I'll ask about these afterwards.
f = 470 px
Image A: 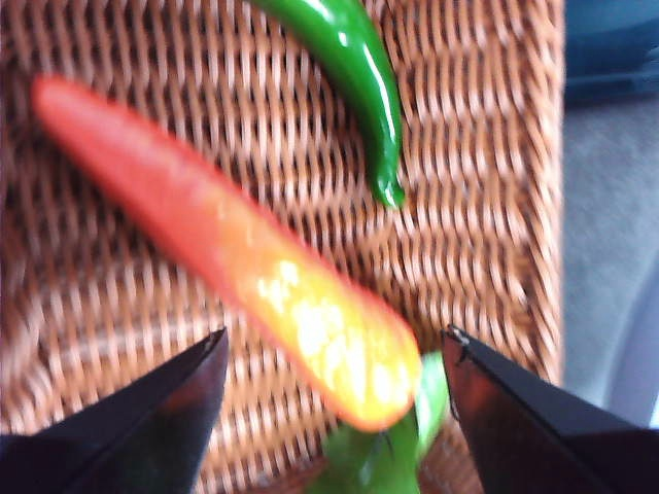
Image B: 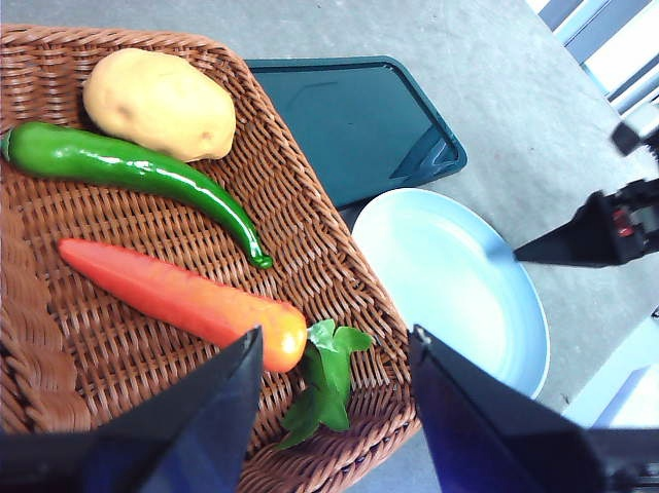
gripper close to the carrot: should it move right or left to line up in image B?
left

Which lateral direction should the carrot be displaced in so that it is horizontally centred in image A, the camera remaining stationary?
right

